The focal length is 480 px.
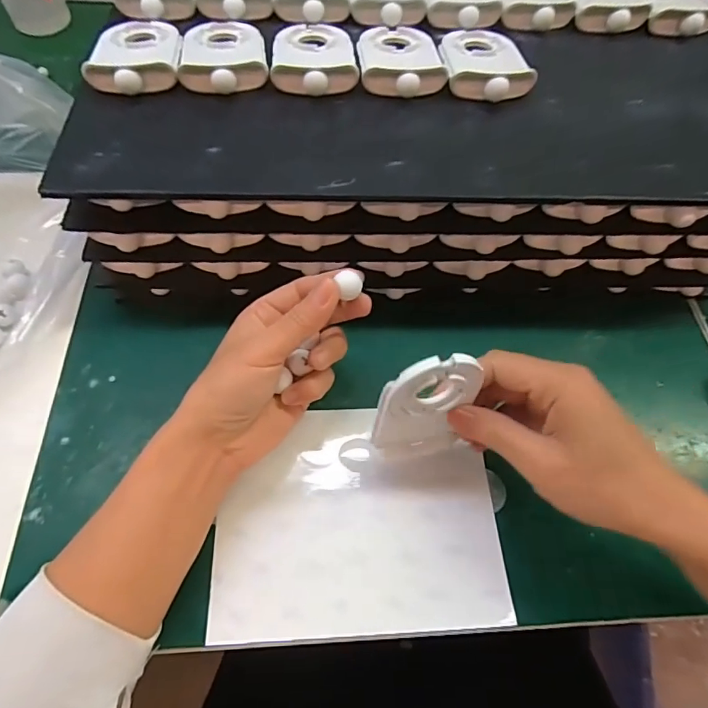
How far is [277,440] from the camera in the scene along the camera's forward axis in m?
0.28

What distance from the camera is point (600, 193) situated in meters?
0.29

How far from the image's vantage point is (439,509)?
0.30 m

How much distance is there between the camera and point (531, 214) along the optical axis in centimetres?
31.4

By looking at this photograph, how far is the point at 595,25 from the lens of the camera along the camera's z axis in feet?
1.25

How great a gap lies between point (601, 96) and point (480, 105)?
0.301 feet

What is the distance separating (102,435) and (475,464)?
25.0cm

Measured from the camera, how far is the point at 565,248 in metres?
0.33

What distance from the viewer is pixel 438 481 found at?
31.2 cm

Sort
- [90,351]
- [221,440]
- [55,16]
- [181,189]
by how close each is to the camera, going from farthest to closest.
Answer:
1. [55,16]
2. [90,351]
3. [181,189]
4. [221,440]

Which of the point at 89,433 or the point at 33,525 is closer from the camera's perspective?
the point at 33,525

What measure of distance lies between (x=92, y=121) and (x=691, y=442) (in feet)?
1.51

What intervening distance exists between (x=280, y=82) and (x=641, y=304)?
325 mm

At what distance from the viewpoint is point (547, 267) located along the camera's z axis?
0.36 m

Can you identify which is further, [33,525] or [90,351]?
[90,351]

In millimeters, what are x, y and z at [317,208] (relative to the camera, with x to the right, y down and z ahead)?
(-23, -92, 299)

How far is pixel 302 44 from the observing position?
348mm

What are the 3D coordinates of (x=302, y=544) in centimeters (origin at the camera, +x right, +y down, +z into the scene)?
(-3.1, 11.4, 28.5)

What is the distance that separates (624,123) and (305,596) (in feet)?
1.22

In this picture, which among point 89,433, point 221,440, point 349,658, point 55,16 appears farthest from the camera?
point 55,16

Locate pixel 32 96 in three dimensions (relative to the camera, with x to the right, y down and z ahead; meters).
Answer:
(-0.245, -0.197, 0.363)

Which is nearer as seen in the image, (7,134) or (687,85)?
(687,85)

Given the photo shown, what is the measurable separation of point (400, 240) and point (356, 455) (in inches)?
5.83
